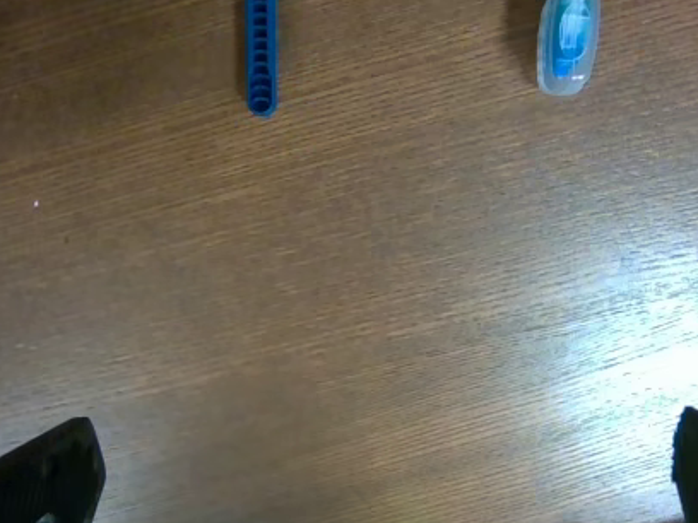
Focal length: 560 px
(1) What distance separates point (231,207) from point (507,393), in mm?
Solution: 148 mm
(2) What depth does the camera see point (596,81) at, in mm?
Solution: 218 mm
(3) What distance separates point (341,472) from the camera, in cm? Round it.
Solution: 26 cm
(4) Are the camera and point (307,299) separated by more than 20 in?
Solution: nope
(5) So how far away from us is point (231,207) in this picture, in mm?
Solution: 235 mm
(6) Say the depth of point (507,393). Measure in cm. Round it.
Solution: 25 cm
